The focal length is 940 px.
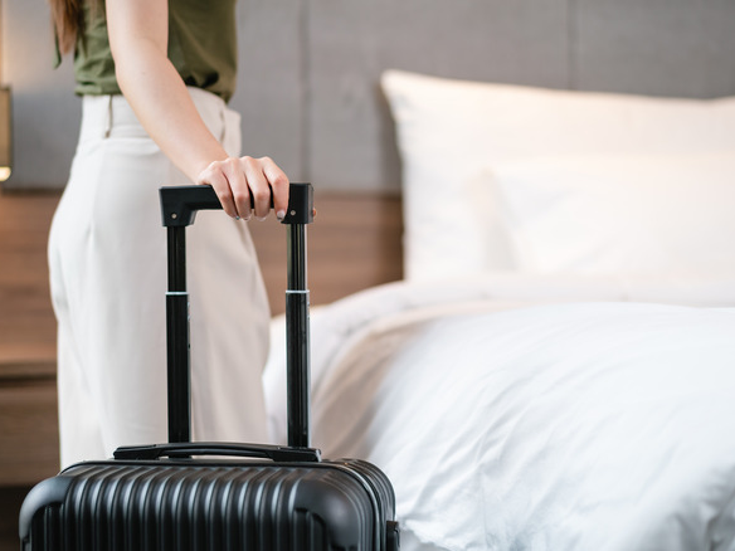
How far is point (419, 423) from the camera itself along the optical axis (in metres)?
1.24

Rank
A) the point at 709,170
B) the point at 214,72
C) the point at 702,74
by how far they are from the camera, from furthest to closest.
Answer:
the point at 702,74
the point at 709,170
the point at 214,72

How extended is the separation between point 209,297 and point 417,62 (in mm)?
1446

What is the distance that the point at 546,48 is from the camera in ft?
8.79

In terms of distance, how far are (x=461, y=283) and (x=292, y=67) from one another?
1.04 m

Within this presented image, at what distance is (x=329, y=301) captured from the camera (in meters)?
2.51

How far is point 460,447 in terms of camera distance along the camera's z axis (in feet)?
3.70

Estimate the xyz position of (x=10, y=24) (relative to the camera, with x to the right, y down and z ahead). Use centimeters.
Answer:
(-84, -59, 224)

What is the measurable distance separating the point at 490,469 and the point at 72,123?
1.58 meters

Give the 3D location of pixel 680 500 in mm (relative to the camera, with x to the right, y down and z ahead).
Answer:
(260, 187, 777)

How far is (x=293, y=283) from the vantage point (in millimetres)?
940

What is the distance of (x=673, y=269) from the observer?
200 cm

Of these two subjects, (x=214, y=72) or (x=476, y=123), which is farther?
(x=476, y=123)

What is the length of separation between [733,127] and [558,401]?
1849mm

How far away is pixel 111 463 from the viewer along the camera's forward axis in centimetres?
89

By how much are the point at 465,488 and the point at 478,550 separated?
2.9 inches

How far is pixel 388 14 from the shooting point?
254 cm

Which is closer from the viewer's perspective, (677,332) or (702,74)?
(677,332)

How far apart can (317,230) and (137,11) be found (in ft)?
4.32

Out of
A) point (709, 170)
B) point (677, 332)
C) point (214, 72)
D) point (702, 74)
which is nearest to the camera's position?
point (677, 332)

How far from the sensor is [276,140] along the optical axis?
2.46 metres

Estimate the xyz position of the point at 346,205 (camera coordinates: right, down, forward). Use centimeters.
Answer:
(-6, -19, 251)

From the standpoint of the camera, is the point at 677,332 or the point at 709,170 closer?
the point at 677,332
